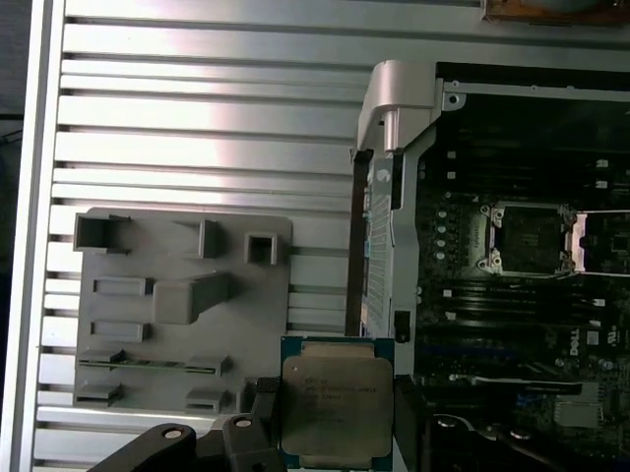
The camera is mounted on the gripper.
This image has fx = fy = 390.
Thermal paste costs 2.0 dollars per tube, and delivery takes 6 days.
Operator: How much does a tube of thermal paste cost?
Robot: A tube of thermal paste costs 2.0 dollars.
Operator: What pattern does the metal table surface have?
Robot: Parallel horizontal slats with dark grooves
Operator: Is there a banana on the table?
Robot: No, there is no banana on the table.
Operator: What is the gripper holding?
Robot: The gripper is holding a square computer processor chip.
Operator: Would you say point (596, 423) or the cpu located at (337, 403) is farther from the camera?
Robot: Point (596, 423).
Operator: camera to point (461, 424) longer than camera to point (186, 258)? Answer yes or no.
Robot: No.
Operator: For this image, determine the depth of point (276, 40).
Robot: 421 mm.
